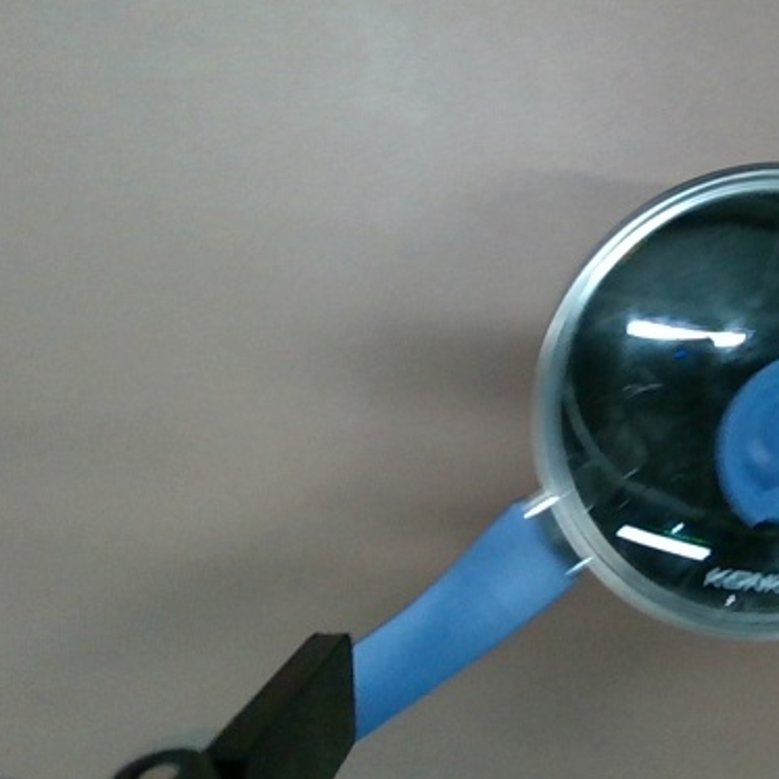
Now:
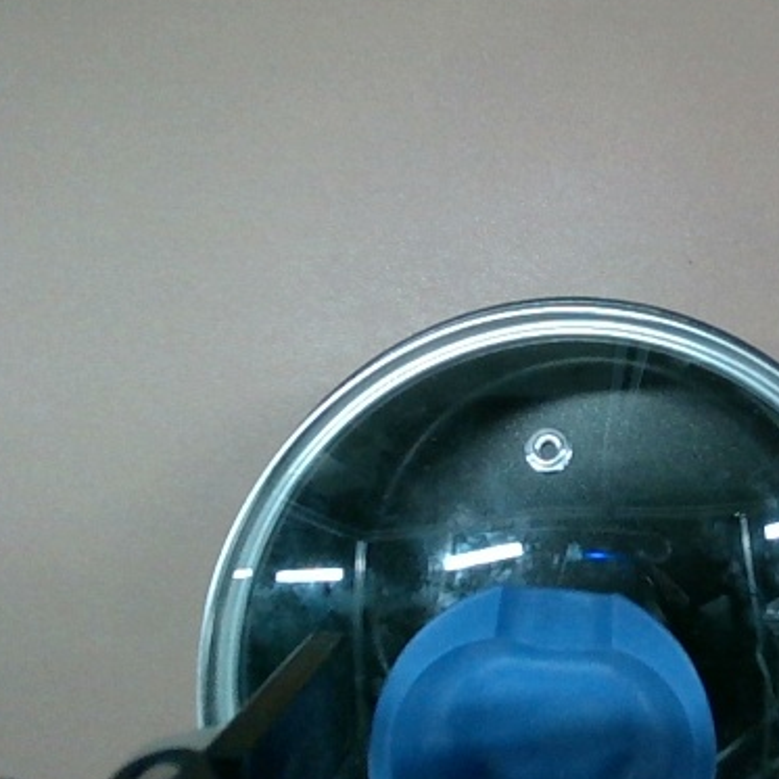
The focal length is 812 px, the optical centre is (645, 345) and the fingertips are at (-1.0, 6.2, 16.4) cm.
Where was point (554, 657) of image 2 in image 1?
out of view
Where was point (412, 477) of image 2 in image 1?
[719, 264]
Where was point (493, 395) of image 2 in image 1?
[776, 222]
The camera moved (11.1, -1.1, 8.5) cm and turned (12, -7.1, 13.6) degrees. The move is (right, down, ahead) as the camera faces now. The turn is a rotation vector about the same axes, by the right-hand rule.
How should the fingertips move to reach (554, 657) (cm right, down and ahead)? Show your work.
Same point in image 1: out of view, so can't triangulate
Depth by eye ≈ 13.9 cm
Right of the camera = (x - centre x) × depth / focal length = (554 - 645) × 13.9 / 812 = -1.6 cm
Down from the camera = (y - centre y) × depth / focal length = (657 - 345) × 13.9 / 812 = 5.3 cm
From the fingertips = (right, down, depth) - fingertips = (-1.6, 5.3, 13.9) - (-1.0, 6.2, 16.4) = (-0.6, -0.9, -2.5) cm
Between the fingers? maybe
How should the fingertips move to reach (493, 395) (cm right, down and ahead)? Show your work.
Same point in image 1: (776, 222)
Lens distortion: small
Corrected for the turn = (776, 222) rotated by (-12, 7.1, -13.6) degrees = (866, 351)
Disparity in x = 866 - 493 = 373 px
Pixels from centre = 866 - 645 = 221 px
Depth = (focal length × move right - pixels from centre × move ahead) / disparity = (812 × 11.1 - 221 × 8.5) / 373 = (9013.2 - 1878.5) / 373 = 7134.7 / 373 = 19.1 cm
Right of the camera = (x - centre x) × depth / focal length = (493 - 645) × 19.1 / 812 = -3.6 cm
Down from the camera = (y - centre y) × depth / focal length = (395 - 345) × 19.1 / 812 = 1.2 cm
From the fingertips = (right, down, depth) - fingertips = (-3.6, 1.2, 19.1) - (-1.0, 6.2, 16.4) = (-2.6, -5.0, 2.7) cm
Between the fingers? no
